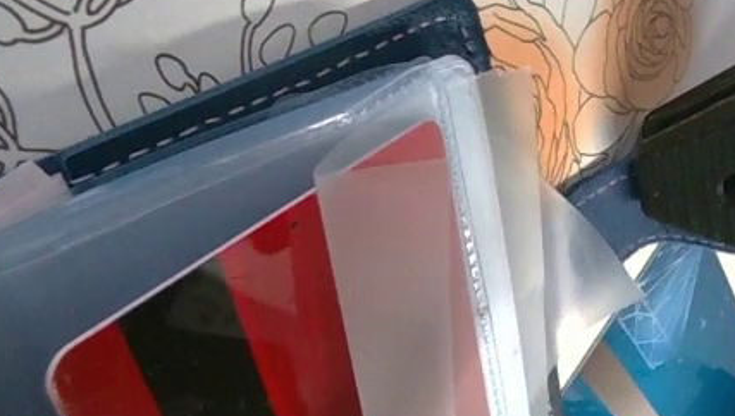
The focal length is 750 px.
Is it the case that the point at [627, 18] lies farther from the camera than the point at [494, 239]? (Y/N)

Y

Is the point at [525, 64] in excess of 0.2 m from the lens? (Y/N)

N

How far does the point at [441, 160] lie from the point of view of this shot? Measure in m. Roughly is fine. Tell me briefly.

Roughly 0.09 m from the viewpoint.

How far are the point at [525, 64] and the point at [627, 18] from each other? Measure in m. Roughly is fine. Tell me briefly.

approx 0.03 m

